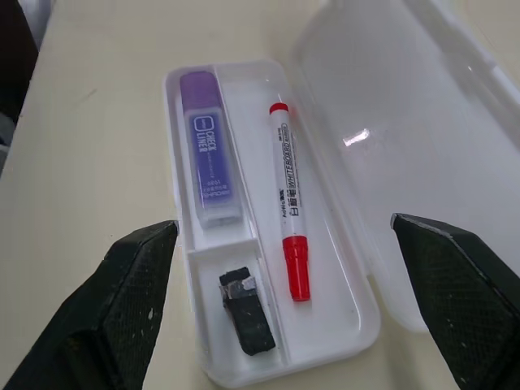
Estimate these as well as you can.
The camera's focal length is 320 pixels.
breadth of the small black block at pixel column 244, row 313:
0.6 inches
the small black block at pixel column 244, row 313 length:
1.6 inches
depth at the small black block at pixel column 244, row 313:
6.0 inches
